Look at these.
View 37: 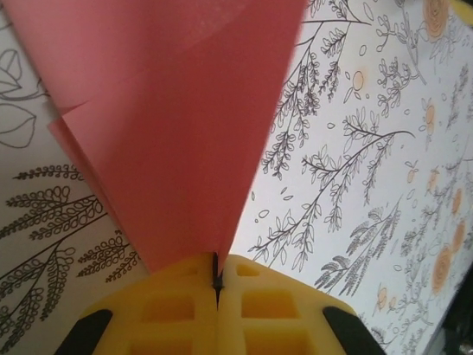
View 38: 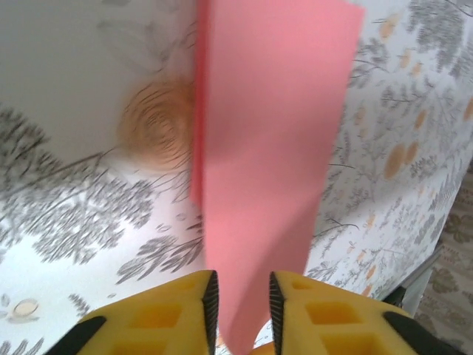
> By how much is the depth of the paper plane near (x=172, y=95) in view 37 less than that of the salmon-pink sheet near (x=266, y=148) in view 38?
2.8 in
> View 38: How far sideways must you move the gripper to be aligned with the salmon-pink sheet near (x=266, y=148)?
0.5 in right
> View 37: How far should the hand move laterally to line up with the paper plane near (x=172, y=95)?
0.5 in left
